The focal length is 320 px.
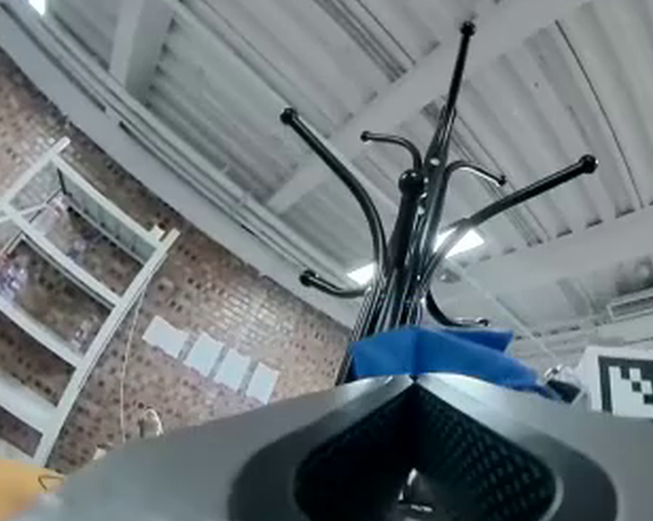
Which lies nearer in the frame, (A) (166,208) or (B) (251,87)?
(B) (251,87)

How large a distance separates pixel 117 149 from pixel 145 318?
145.7 centimetres

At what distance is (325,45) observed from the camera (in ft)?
5.545

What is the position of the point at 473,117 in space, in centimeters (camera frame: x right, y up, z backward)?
(86.2, 86.4, -164.9)

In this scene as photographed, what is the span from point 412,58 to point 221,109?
1.656 meters

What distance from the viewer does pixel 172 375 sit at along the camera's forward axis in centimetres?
251.7

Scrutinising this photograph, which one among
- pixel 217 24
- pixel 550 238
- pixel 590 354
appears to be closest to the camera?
pixel 590 354

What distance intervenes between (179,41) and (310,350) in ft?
9.605

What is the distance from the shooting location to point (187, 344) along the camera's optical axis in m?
2.643

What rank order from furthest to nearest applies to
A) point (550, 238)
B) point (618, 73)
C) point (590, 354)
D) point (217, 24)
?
point (550, 238), point (217, 24), point (618, 73), point (590, 354)

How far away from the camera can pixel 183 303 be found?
2.703 m

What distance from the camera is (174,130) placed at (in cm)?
298.2

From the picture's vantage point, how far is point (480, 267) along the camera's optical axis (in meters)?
2.685

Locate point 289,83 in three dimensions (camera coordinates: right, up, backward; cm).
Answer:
(-30.0, 119.4, -202.4)

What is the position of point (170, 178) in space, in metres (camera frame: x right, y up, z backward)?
(-1.442, 0.701, -2.843)

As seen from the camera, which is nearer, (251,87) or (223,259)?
(251,87)

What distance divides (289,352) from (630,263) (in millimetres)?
3199

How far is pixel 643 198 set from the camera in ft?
4.782

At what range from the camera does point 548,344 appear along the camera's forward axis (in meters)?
2.889

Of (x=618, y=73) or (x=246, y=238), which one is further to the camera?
(x=246, y=238)

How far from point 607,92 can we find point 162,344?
11.456 feet

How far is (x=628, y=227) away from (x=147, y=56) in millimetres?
3826

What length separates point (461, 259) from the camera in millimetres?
2805
